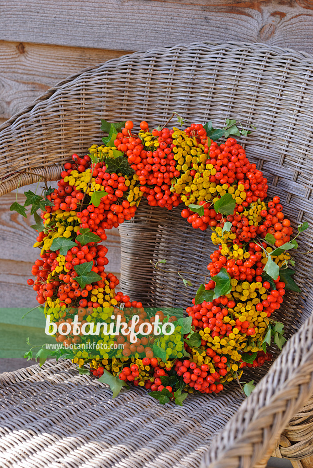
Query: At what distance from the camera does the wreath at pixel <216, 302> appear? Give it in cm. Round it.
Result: The depth is 65 cm.
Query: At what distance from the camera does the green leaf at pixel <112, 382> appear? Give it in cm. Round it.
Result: The depth is 64 cm.
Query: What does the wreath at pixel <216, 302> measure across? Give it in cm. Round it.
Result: 35 cm wide.
